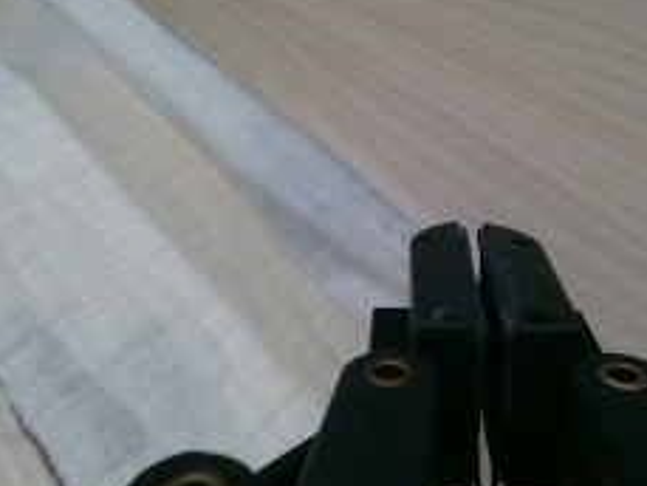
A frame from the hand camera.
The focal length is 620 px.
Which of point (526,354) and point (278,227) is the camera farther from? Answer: point (278,227)
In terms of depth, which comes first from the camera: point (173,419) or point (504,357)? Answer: point (504,357)
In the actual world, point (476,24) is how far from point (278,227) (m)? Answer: 0.117
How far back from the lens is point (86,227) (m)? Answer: 0.204
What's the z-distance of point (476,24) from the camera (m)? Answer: 0.231
